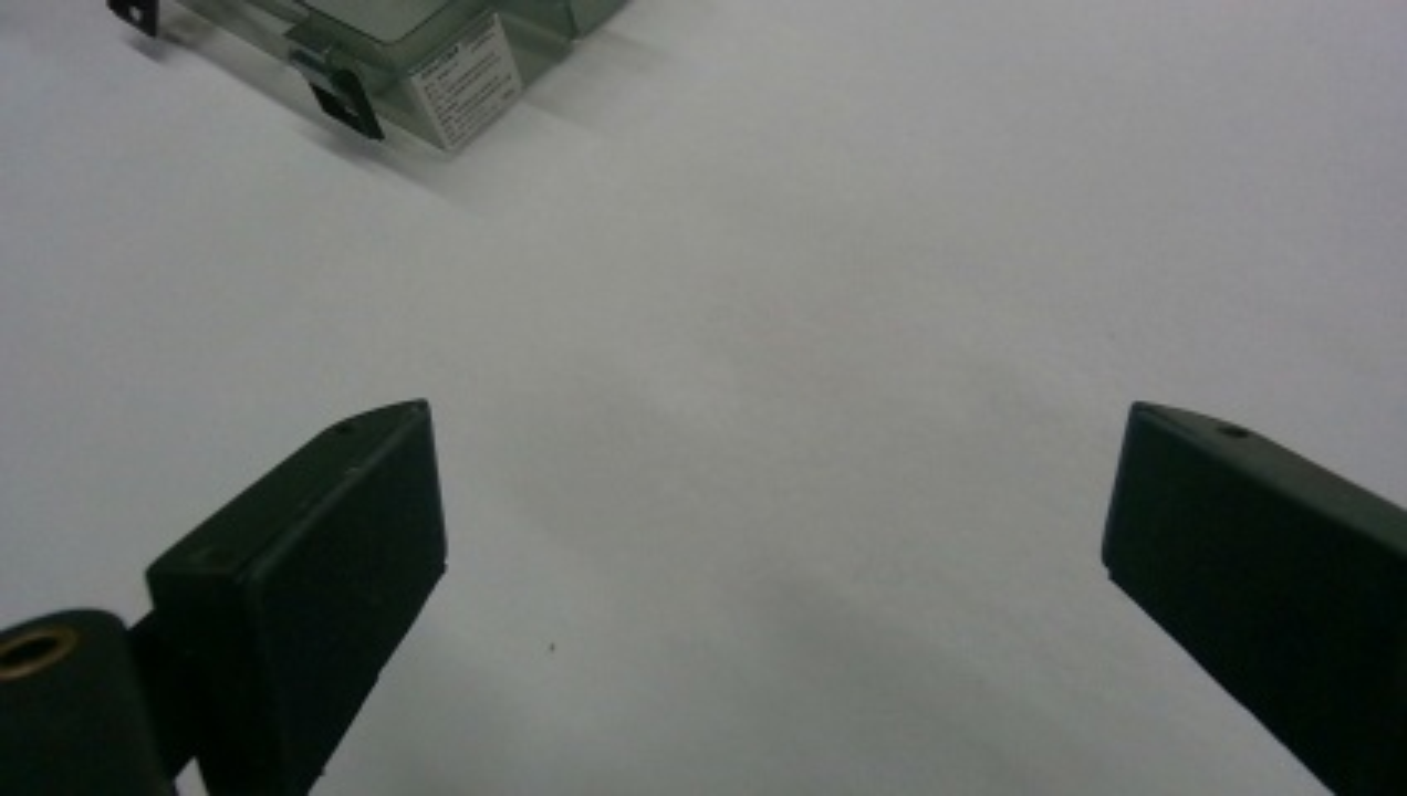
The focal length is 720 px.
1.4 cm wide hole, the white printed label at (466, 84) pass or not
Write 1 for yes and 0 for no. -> 0
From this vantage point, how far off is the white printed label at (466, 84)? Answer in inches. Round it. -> 9
